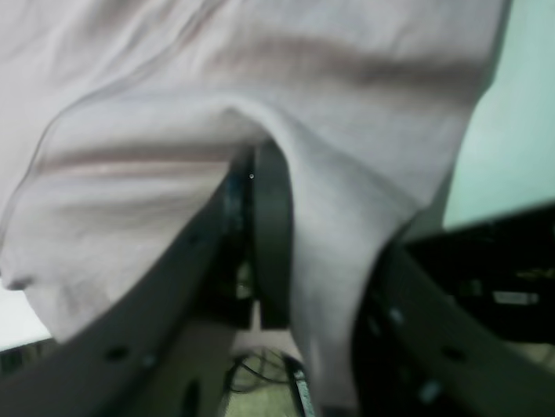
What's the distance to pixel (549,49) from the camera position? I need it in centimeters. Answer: 11.6
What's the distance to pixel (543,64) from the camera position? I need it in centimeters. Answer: 11.6
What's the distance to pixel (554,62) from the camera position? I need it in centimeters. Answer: 11.6
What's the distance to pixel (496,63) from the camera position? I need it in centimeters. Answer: 11.8
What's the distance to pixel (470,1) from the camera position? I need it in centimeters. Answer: 11.9
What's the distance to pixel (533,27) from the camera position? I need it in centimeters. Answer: 11.6
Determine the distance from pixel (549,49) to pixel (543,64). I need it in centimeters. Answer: 0.5
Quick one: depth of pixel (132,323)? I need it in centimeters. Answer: 6.5
